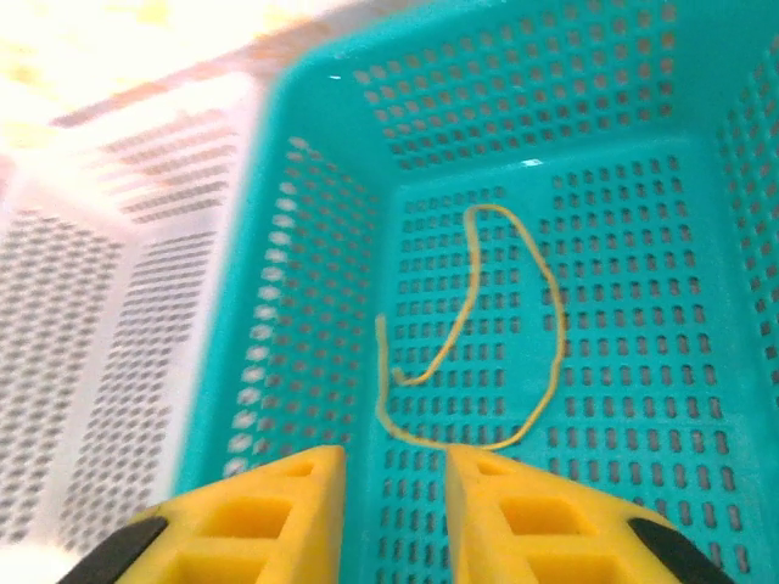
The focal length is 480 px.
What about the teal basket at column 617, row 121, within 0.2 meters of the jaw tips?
No
